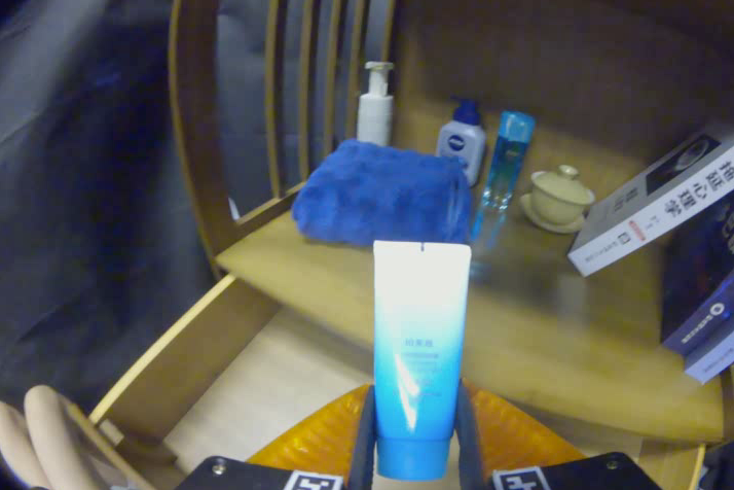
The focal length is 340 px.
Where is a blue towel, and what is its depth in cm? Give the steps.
Position in the image: (383, 194)
Edge pixels: (304, 186), (469, 207)
Size in the image = sqrt((469 - 304)^2 + (207 - 186)^2) = 166 px
Real size ≈ 15.3 cm
Distance = focal length * real size / size in the image = 340 * 15.3 / 166 = 31.3 cm
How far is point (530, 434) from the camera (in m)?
0.092
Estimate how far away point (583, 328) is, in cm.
26.6
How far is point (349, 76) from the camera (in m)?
0.351
